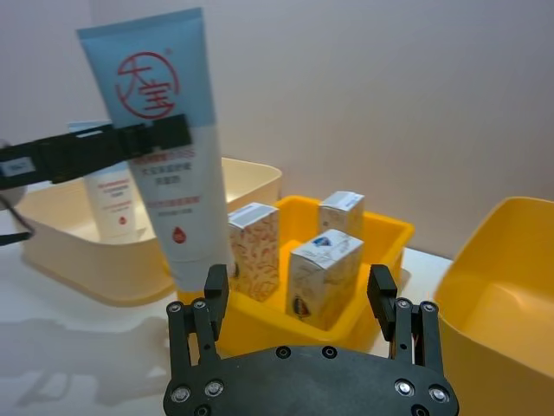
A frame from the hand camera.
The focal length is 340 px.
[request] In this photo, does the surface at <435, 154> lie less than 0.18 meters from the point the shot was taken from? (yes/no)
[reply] no
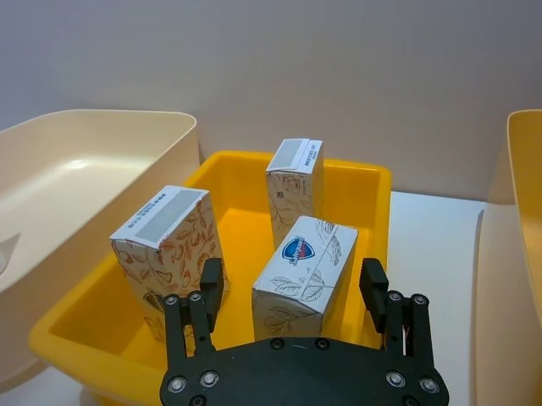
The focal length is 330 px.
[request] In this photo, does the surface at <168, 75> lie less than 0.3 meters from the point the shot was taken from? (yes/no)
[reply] no
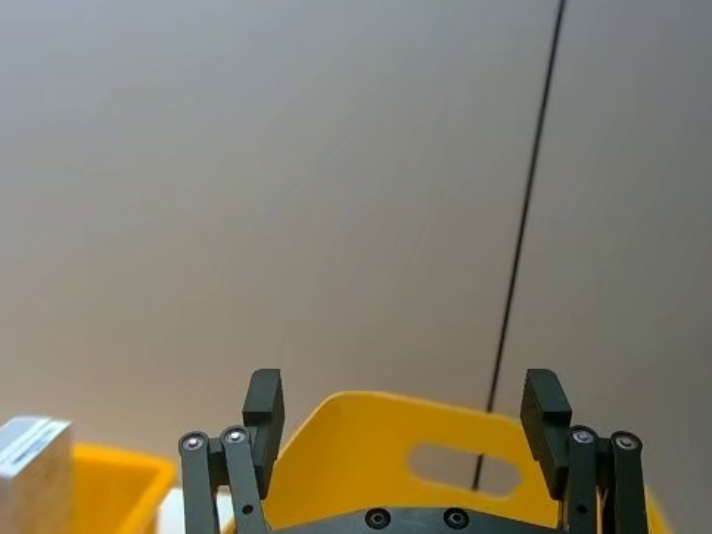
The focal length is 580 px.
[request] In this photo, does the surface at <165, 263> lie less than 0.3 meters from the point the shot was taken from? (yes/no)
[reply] no
